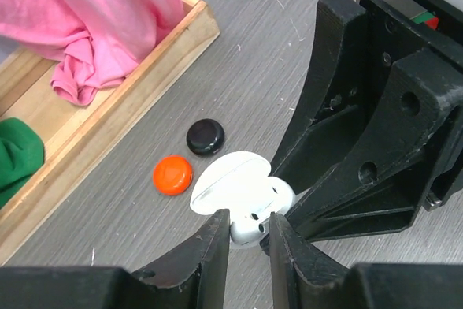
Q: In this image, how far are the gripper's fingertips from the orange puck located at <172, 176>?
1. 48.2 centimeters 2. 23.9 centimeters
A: 2
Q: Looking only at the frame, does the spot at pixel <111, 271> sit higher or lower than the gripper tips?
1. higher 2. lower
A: 2
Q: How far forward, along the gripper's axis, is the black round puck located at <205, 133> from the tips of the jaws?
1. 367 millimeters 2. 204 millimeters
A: 2
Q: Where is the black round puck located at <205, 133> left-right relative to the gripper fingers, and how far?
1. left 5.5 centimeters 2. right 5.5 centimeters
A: 1
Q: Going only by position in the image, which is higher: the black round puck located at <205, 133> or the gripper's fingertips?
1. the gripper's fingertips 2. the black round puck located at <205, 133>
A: 2
